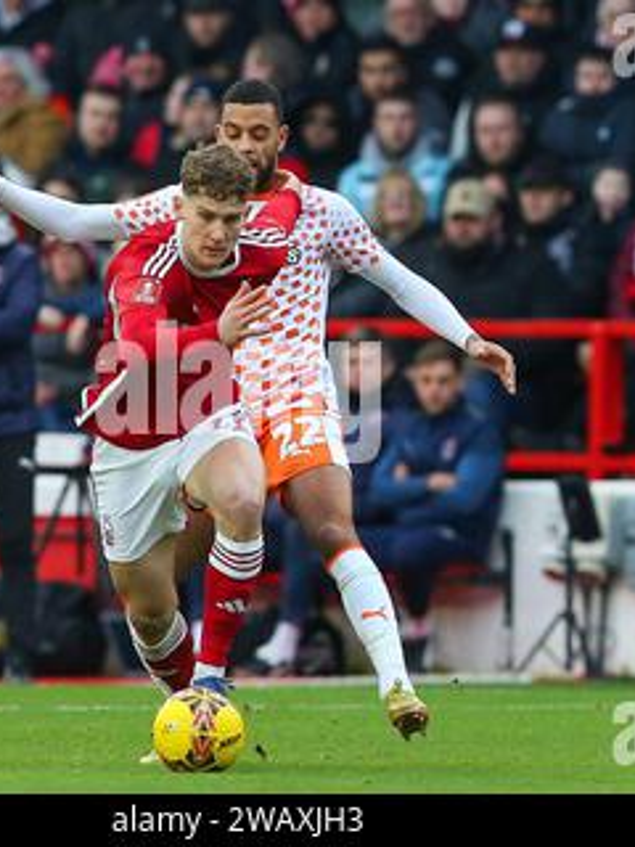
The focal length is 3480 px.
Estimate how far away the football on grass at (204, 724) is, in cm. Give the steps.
Edges: (151, 730), (246, 730)
Real span ≈ 29.8 cm
Apparent span = 246 - 151 = 95 px
Distance from the camera = focal length × real span / apparent span = 3480 × 29.8 / 95 = 1091.6 cm
